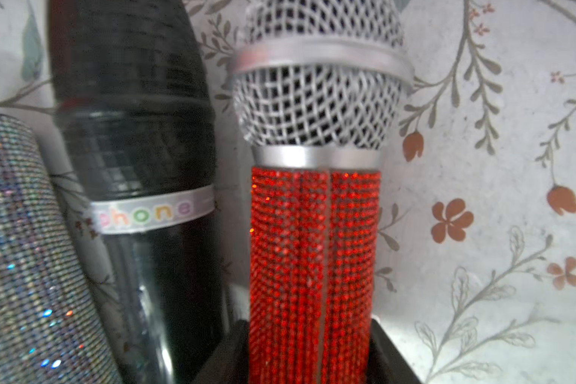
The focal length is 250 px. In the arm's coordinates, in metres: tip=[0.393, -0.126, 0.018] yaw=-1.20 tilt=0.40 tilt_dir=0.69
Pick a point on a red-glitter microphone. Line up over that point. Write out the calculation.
Red-glitter microphone: at (325, 73)
Where the gripper would land: (311, 332)
Offset right in the picture ≈ 0.007 m
Offset up in the picture ≈ 0.080 m
Picture right, in the arm's axes = (cos(yaw), sin(yaw)) = (cos(-1.20), sin(-1.20)) = (0.362, -0.932)
Picture up, in the arm's axes = (-sin(yaw), cos(yaw)) = (0.932, 0.362)
Move = offset right * picture right + offset up * picture up = 0.007 * (0.362, -0.932) + 0.080 * (0.932, 0.362) = (0.077, 0.022) m
Target = tip + move = (0.393, -0.126) + (0.077, 0.022) = (0.470, -0.104) m
Length of the move = sqrt(0.077^2 + 0.022^2) = 0.080 m
Lined up before moving (within 0.02 m)? 0.080 >= 0.02, so no
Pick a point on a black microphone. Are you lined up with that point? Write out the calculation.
Black microphone: at (134, 115)
Where the gripper would land: (311, 332)
Offset right in the picture ≈ -0.047 m
Offset up in the picture ≈ 0.072 m
Picture right, in the arm's axes = (cos(yaw), sin(yaw)) = (cos(-1.20), sin(-1.20)) = (0.362, -0.932)
Picture up, in the arm's axes = (-sin(yaw), cos(yaw)) = (0.932, 0.362)
Move = offset right * picture right + offset up * picture up = -0.047 * (0.362, -0.932) + 0.072 * (0.932, 0.362) = (0.050, 0.070) m
Target = tip + move = (0.393, -0.126) + (0.050, 0.070) = (0.443, -0.056) m
Length of the move = sqrt(0.050^2 + 0.070^2) = 0.086 m
Lined up (within 0.02 m)? 0.086 >= 0.02, so no
